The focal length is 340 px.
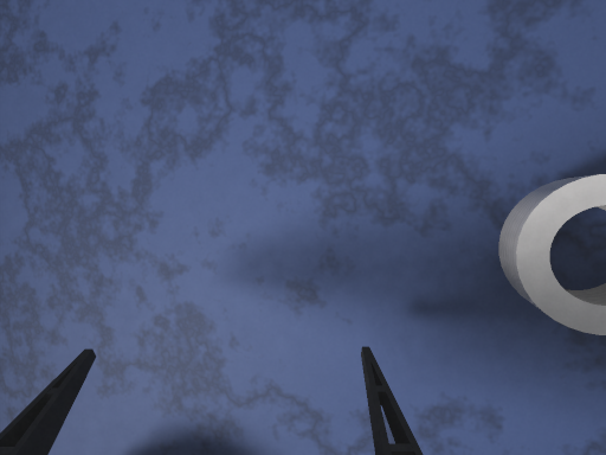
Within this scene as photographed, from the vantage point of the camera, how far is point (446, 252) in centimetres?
13.7

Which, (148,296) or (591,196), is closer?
(591,196)

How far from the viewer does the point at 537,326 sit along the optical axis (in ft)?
0.43

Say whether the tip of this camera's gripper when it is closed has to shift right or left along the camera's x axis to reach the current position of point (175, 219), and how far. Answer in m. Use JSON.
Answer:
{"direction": "left", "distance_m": 0.034}

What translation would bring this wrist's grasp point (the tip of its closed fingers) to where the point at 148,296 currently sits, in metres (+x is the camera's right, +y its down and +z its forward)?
(-0.050, -0.012, 0.044)

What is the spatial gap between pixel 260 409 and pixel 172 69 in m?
0.17

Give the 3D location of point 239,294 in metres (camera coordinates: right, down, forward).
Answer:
(-0.030, 0.032, 0.161)

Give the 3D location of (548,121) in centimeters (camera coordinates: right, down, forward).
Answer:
(9.0, -3.9, 12.4)

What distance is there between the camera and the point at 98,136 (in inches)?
6.84

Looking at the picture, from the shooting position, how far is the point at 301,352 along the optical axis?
0.15 meters

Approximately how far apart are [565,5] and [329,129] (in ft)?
0.30

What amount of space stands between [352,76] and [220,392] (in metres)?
0.16

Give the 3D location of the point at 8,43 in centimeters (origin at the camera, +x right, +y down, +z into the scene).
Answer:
(-15.8, -9.9, 18.3)

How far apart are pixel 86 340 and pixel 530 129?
233 mm

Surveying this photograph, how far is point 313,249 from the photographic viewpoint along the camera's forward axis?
0.15 metres

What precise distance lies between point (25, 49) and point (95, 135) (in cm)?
6.3

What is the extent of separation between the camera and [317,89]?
0.14 m

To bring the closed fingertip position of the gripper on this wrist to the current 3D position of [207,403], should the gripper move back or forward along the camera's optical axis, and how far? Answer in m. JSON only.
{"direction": "forward", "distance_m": 0.040}

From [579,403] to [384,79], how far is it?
5.73 inches

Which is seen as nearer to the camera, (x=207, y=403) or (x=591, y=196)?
(x=591, y=196)

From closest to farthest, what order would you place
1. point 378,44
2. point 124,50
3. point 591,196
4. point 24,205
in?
point 591,196 < point 378,44 < point 124,50 < point 24,205

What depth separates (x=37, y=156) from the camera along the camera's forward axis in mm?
185

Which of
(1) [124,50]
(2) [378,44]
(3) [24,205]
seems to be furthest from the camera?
(3) [24,205]

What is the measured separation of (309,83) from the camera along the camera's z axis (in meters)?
0.14

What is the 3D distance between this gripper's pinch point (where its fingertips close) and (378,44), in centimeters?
13.5

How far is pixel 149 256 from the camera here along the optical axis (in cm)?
17.2
